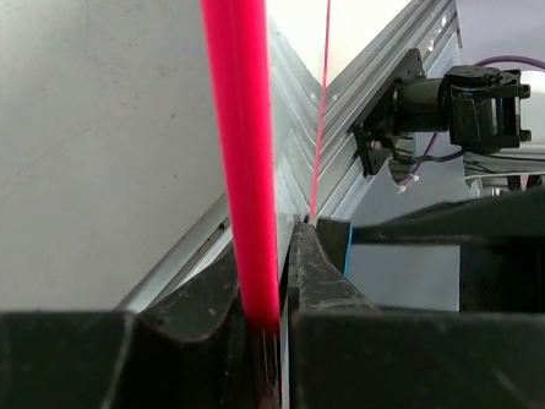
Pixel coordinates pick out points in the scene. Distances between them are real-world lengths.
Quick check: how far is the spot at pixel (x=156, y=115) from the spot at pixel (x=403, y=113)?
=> 34.2 cm.
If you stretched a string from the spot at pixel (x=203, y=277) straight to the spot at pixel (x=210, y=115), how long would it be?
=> 24.0 cm.
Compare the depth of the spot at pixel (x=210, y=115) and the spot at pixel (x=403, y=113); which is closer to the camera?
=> The spot at pixel (x=210, y=115).
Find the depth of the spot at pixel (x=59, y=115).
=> 24.2 cm.
